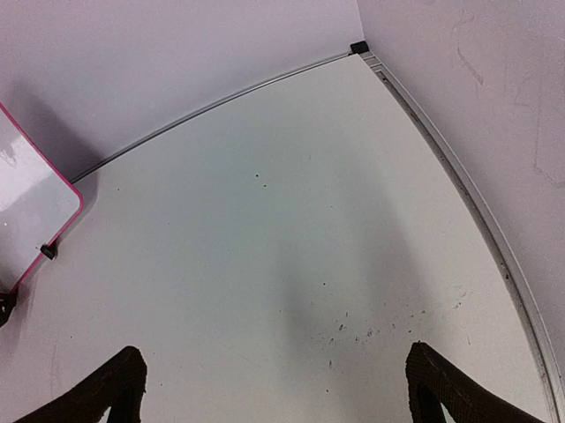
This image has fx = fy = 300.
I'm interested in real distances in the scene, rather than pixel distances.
The distance of pixel 347,380 from pixel 290,41 is about 20 inches.
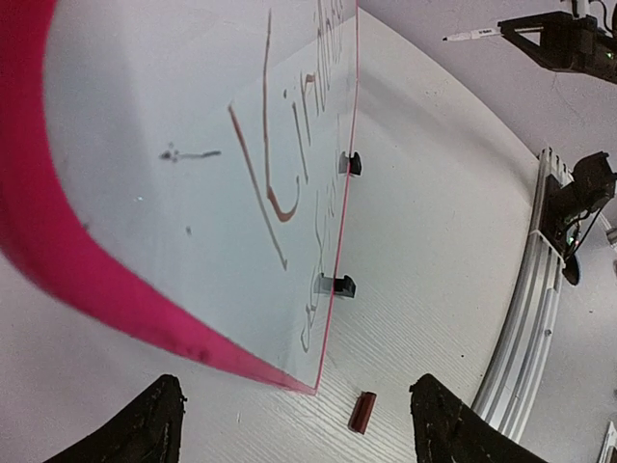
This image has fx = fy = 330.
The distance of pixel 570,93 from pixel 536,293 is about 18 inches.
